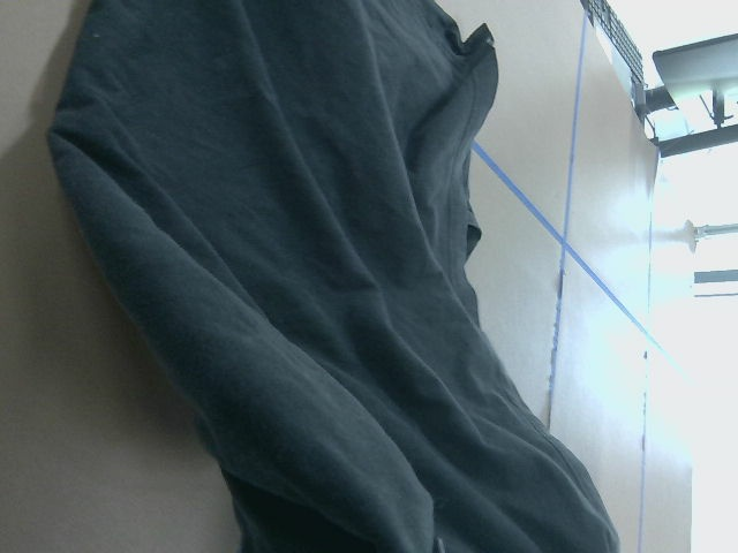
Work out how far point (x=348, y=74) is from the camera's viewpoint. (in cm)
approximately 35.0 centimeters
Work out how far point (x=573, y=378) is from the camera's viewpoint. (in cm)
approximately 68.7 centimeters
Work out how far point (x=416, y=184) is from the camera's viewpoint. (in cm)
approximately 40.8 centimeters
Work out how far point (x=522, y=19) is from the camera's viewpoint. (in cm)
approximately 64.6 centimeters
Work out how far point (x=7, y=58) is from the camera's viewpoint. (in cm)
approximately 22.1 centimeters
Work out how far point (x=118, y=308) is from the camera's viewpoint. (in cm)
approximately 25.0 centimeters
